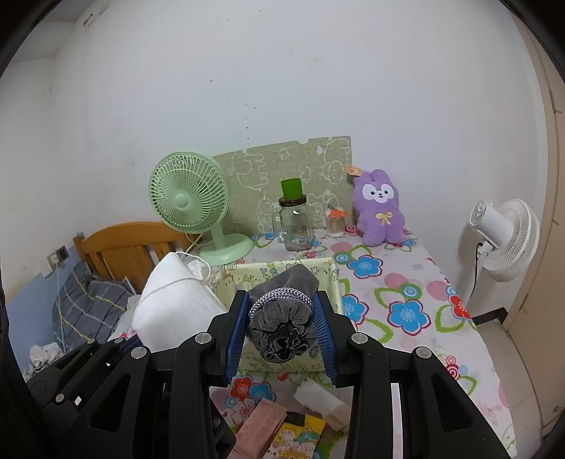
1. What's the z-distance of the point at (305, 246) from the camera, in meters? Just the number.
0.580
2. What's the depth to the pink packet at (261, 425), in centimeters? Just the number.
19.3
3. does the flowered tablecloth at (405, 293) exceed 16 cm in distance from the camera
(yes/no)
Yes
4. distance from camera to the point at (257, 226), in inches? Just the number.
28.8
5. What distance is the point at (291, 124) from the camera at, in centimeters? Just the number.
56.8
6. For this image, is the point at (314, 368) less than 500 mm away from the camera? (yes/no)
Yes
